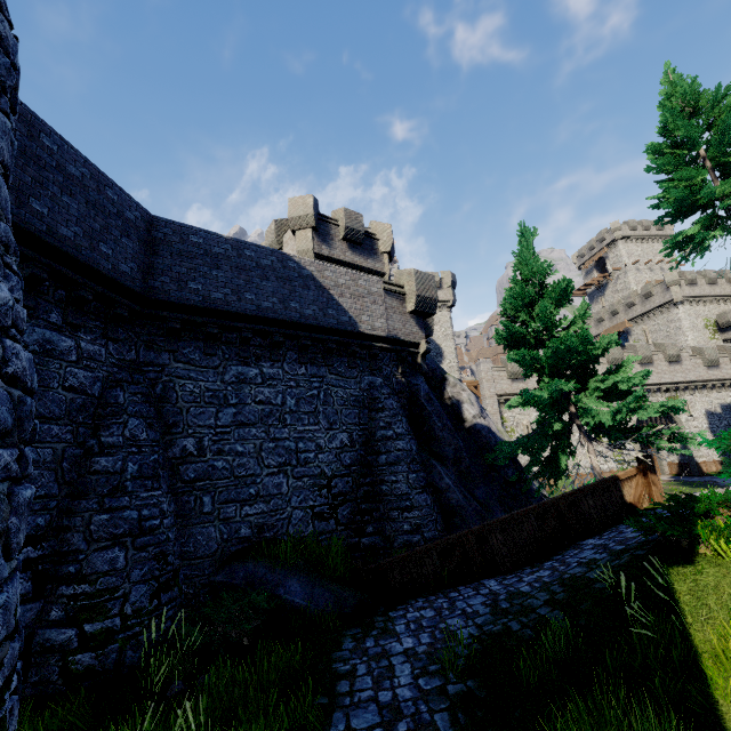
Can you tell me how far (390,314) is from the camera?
14.9 meters

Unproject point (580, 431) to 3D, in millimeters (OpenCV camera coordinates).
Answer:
(7221, 2203, 12258)

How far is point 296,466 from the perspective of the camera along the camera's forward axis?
11375mm

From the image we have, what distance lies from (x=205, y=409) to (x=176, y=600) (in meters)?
4.51

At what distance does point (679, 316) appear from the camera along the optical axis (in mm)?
46531

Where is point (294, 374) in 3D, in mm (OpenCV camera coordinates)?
(-2373, 285, 12148)

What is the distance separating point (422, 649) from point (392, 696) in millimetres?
1296

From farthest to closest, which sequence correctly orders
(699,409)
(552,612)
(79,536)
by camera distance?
1. (699,409)
2. (79,536)
3. (552,612)

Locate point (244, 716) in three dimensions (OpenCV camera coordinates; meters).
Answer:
(-1.70, 4.96, 5.16)

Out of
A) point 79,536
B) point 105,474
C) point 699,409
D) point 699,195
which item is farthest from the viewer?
point 699,409

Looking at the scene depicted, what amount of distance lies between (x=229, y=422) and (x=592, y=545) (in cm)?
997

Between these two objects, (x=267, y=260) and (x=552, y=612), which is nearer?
(x=552, y=612)

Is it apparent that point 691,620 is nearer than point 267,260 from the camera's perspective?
Yes

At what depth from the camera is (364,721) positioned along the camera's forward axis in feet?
16.0

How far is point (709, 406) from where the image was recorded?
3472cm

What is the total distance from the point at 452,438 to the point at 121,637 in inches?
432

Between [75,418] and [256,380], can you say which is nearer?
[75,418]

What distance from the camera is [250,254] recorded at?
11.8 meters

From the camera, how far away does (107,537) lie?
716 centimetres

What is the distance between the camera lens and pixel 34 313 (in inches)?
282

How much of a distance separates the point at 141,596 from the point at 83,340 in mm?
5498

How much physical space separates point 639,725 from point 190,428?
993 centimetres

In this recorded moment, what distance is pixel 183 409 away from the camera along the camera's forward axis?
32.5ft
